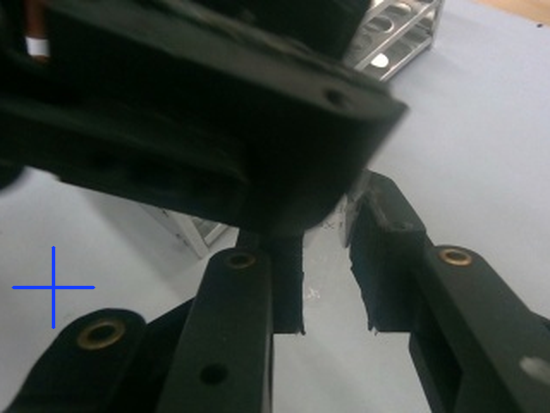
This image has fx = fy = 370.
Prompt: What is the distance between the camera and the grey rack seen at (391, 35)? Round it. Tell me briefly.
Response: In this image, the depth of the grey rack seen at (391, 35) is roughly 24 centimetres.

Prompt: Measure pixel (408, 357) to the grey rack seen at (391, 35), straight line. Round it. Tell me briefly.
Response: The 3D distance between pixel (408, 357) and the grey rack seen at (391, 35) comes to 19 centimetres.

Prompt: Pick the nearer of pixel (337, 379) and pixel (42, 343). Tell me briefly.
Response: Out of pixel (337, 379) and pixel (42, 343), closest to the camera is pixel (337, 379).

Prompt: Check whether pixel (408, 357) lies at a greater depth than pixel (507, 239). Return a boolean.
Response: false

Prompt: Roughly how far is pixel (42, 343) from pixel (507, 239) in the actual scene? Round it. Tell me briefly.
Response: The actual distance between pixel (42, 343) and pixel (507, 239) is close to 24 centimetres.

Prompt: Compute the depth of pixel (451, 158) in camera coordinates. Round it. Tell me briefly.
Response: The depth of pixel (451, 158) is 23 centimetres.

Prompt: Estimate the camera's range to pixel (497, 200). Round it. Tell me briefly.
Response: Pixel (497, 200) appears at a camera distance of 21 centimetres.

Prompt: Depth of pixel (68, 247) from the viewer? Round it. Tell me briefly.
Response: From the viewpoint of this photo, pixel (68, 247) is 22 centimetres away.

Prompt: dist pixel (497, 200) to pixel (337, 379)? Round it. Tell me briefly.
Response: Between pixel (497, 200) and pixel (337, 379), the distance is 13 centimetres.

